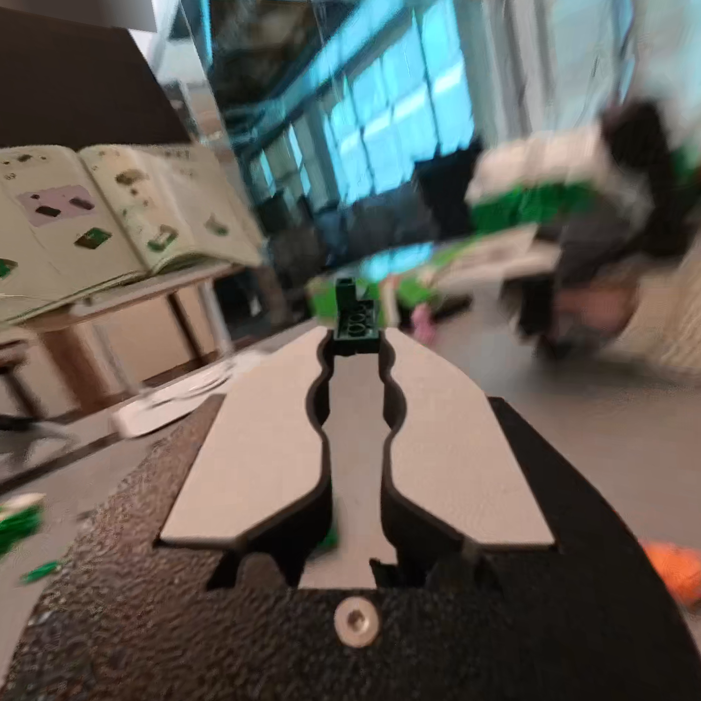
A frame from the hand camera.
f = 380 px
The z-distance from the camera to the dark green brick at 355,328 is 13.8 centimetres.
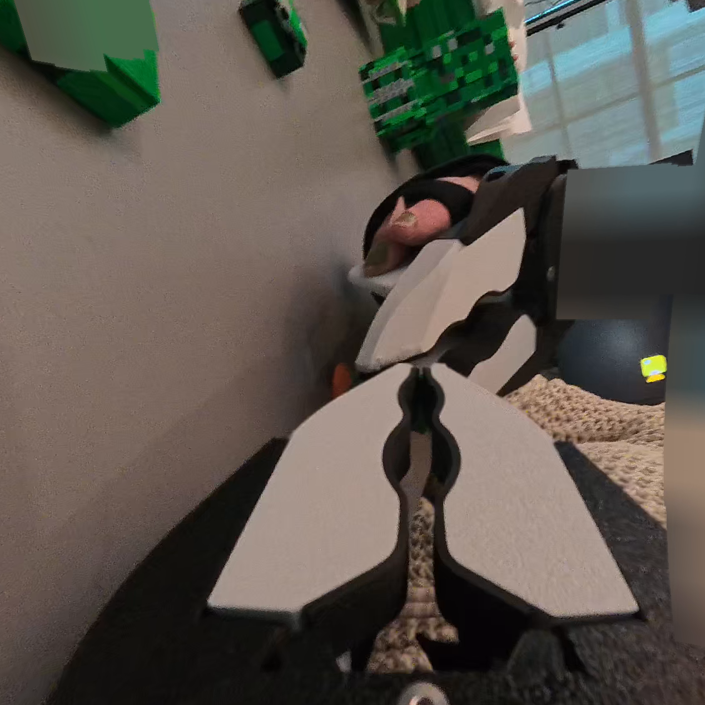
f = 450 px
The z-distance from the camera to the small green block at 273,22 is 25.4 centimetres.
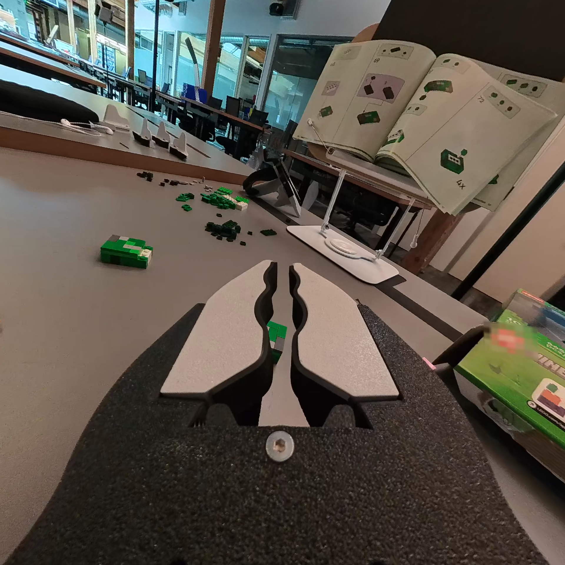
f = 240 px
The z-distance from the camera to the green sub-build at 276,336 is 21.0 centimetres.
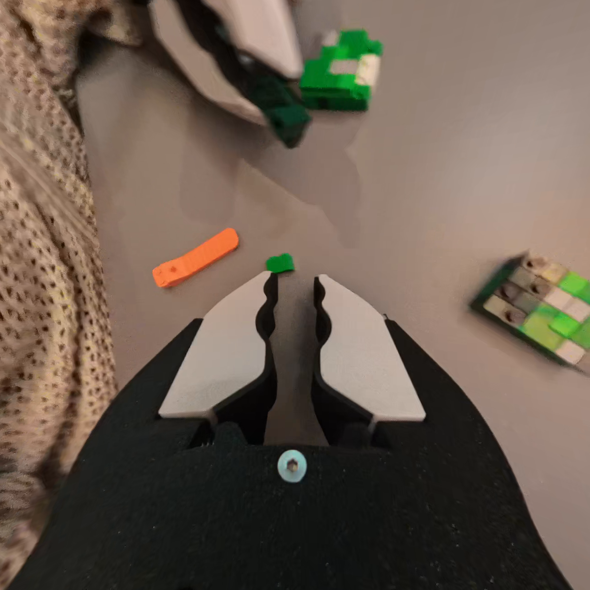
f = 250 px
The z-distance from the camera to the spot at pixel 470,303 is 13.2 centimetres.
